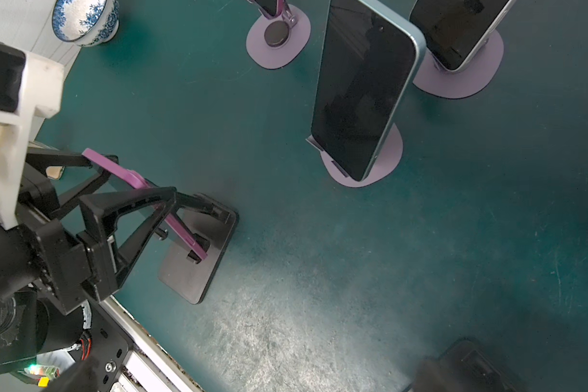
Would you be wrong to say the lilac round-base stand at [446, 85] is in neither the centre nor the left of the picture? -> no
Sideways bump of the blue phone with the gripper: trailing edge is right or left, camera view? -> left
